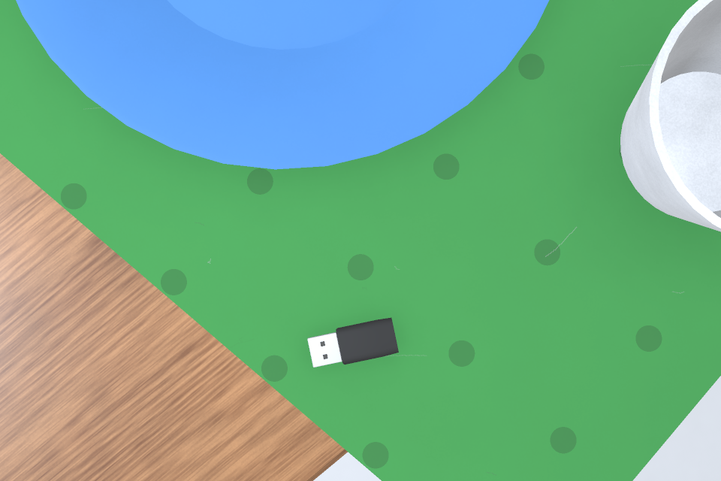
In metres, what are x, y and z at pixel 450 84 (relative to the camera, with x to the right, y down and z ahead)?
(0.036, -0.062, 0.424)

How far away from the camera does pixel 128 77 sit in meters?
0.425

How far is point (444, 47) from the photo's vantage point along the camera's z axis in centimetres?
42.7

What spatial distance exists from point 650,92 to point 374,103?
0.121 m

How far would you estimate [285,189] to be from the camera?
0.436 m

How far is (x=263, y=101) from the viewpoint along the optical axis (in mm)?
427

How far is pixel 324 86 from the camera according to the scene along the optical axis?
1.403ft

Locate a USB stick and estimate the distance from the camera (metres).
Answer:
[354,343], 0.427 metres

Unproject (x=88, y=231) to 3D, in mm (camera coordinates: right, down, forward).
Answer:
(-112, -4, 436)

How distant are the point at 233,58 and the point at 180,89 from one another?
0.025m

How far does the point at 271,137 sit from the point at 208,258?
57 mm

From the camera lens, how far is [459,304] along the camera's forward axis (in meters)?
0.435

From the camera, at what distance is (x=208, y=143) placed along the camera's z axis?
1.385 feet

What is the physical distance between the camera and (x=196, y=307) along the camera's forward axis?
43.5 cm

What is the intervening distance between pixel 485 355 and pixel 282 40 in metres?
0.153
